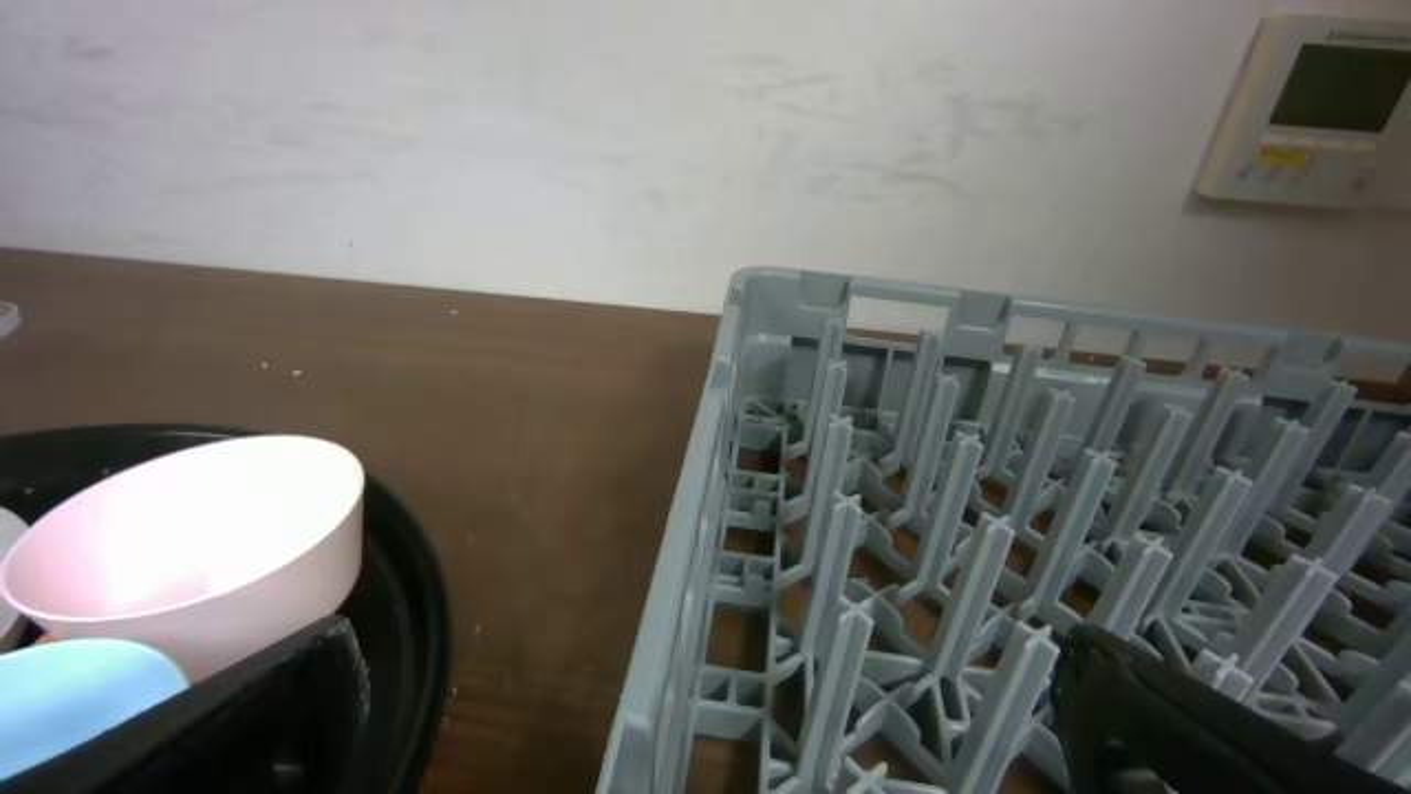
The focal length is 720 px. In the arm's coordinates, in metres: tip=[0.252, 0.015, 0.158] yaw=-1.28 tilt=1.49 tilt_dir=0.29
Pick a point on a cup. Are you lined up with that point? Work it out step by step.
Cup: at (80, 684)
Going straight down, the gripper lands: below the picture
Offset right in the picture: about -0.153 m
Offset up in the picture: about 0.055 m
Picture right, in the arm's axes = (cos(yaw), sin(yaw)) = (cos(-1.28), sin(-1.28)) = (0.287, -0.958)
Picture up, in the arm's axes = (-sin(yaw), cos(yaw)) = (0.958, 0.287)
Move = offset right * picture right + offset up * picture up = -0.153 * (0.287, -0.958) + 0.055 * (0.958, 0.287) = (0.009, 0.162) m
Target = tip + move = (0.252, 0.015) + (0.009, 0.162) = (0.261, 0.177) m
Distance to move = sqrt(0.009^2 + 0.162^2) = 0.162 m
Lined up (within 0.02 m)? 0.162 >= 0.02, so no
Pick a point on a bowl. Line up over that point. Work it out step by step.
Bowl: at (199, 550)
Going straight down, the gripper lands: below the picture
Offset right in the picture: about -0.222 m
Offset up in the picture: about 0.183 m
Picture right, in the arm's axes = (cos(yaw), sin(yaw)) = (cos(-1.28), sin(-1.28)) = (0.287, -0.958)
Picture up, in the arm's axes = (-sin(yaw), cos(yaw)) = (0.958, 0.287)
Move = offset right * picture right + offset up * picture up = -0.222 * (0.287, -0.958) + 0.183 * (0.958, 0.287) = (0.112, 0.265) m
Target = tip + move = (0.252, 0.015) + (0.112, 0.265) = (0.364, 0.280) m
Distance to move = sqrt(0.112^2 + 0.265^2) = 0.288 m
Lined up before the move (within 0.02 m)? 0.288 >= 0.02, so no
